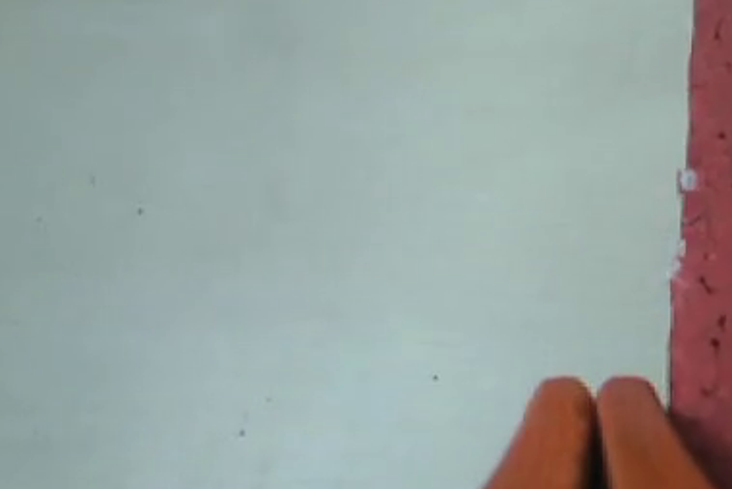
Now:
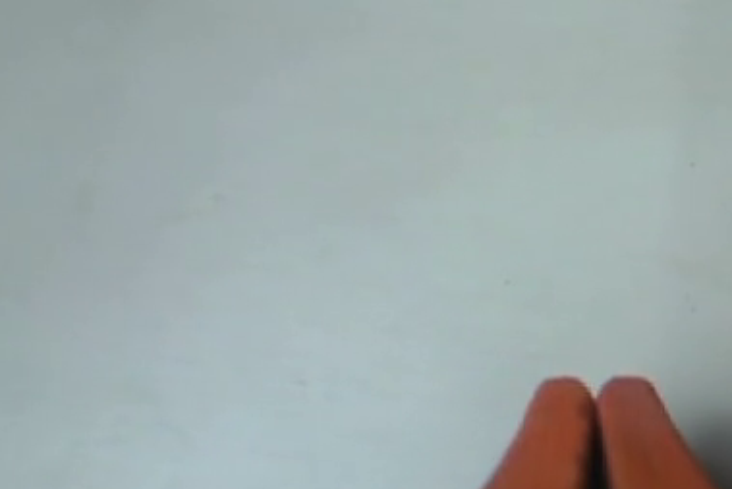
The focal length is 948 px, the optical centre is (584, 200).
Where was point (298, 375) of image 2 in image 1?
[417, 305]
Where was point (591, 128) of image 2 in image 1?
[605, 113]
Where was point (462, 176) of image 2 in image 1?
[516, 157]
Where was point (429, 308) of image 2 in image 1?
[504, 249]
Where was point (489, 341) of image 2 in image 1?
[549, 267]
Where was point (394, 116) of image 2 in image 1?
[463, 121]
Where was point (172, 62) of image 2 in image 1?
[298, 101]
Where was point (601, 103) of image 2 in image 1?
[610, 94]
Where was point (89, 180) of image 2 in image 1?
[251, 189]
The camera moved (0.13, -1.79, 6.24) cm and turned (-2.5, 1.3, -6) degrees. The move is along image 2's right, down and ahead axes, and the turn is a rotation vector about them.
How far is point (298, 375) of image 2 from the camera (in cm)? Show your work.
Match in image 1: (417, 305)
Lens distortion: small
Without the rotation = (417, 305) rotated by (2.5, -1.3, 6) degrees = (387, 245)
Parallax in y = 245 - 375 = -130 px
Pixels from centre = 245 - 200 = 45 px
Depth = (focal length * move down - pixels from centre * move ahead) / parallax = (948 * (-1.79) - 45 * 6.24) / (-130) = (-1696.92 - 280.8) / (-130) = -1977.72 / (-130) = 15.2 cm
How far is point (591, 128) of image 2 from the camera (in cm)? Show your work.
Match in image 1: (605, 113)
Lens distortion: small
Without the rotation = (605, 113) rotated by (2.5, -1.3, 6) degrees = (595, 73)
Parallax in y = 73 - 128 = -55 px
Pixels from centre = 73 - 200 = -127 px
Depth = (focal length * move down - pixels from centre * move ahead) / parallax = (948 * (-1.79) - (-127) * 6.24) / (-55) = (-1696.92 - (-792.48)) / (-55) = -904.44 / (-55) = 16.4 cm
